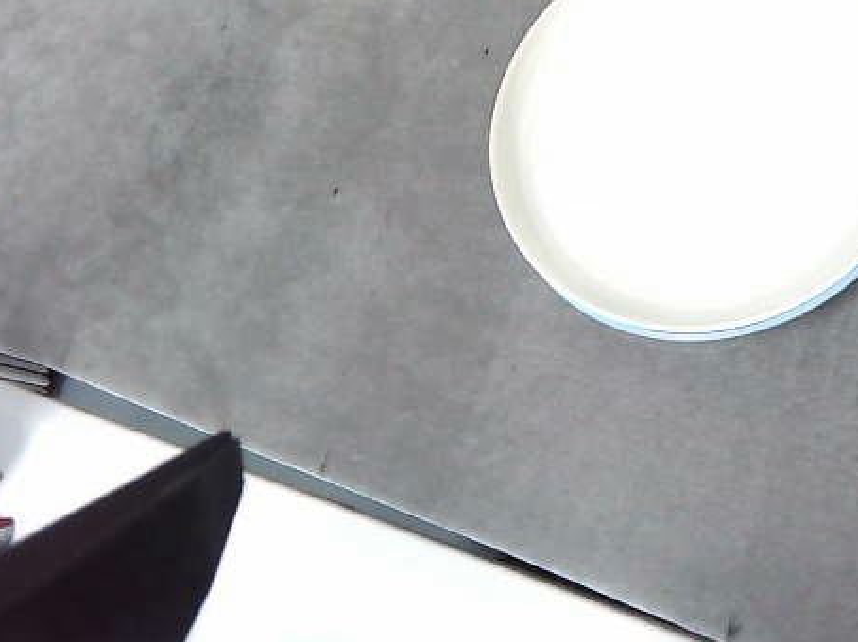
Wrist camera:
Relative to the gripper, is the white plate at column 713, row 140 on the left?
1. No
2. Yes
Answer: 1.
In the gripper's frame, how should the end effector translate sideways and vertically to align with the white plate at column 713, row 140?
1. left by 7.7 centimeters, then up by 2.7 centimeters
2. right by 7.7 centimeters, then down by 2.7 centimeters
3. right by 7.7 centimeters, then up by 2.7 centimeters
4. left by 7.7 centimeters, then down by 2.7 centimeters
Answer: 2.
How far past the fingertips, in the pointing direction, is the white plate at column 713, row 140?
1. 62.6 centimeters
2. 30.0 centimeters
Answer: 2.
